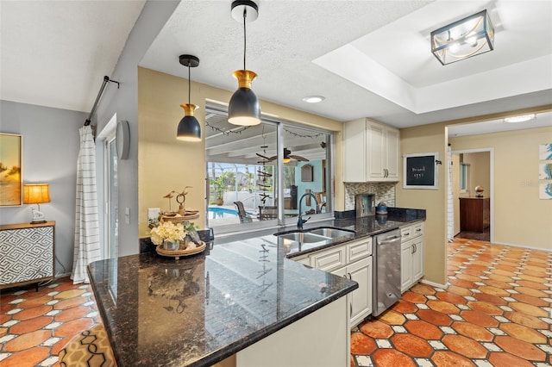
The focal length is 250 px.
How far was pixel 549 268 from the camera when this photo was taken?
394 centimetres

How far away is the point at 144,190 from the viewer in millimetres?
1689

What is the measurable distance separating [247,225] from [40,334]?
6.80ft

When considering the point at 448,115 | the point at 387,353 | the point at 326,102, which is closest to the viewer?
the point at 387,353

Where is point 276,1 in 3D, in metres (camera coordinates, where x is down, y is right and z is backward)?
(-0.80, 0.00, -1.11)

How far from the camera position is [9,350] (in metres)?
2.07

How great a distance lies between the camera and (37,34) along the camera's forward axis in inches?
73.2

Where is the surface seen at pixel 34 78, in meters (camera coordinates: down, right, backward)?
(-1.09, -2.51, -2.62)

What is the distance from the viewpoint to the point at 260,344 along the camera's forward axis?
859 mm

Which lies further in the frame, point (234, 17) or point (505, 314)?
point (505, 314)

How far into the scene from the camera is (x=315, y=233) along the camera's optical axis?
8.89 feet

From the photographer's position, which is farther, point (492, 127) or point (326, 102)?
point (492, 127)

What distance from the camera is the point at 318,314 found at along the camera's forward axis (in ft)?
3.44

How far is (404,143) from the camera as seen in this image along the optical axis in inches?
146

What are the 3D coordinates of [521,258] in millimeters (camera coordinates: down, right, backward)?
(1325, 4307, -4438)

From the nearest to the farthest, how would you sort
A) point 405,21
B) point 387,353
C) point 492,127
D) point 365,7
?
point 365,7 → point 405,21 → point 387,353 → point 492,127

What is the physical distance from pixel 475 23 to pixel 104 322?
8.30 feet

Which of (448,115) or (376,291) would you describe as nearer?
(376,291)

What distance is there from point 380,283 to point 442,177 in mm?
1757

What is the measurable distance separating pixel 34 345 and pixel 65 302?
0.83 m

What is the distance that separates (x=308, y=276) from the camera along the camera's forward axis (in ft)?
4.11

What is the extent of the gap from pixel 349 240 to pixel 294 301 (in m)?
1.36

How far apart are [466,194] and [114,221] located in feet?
27.0
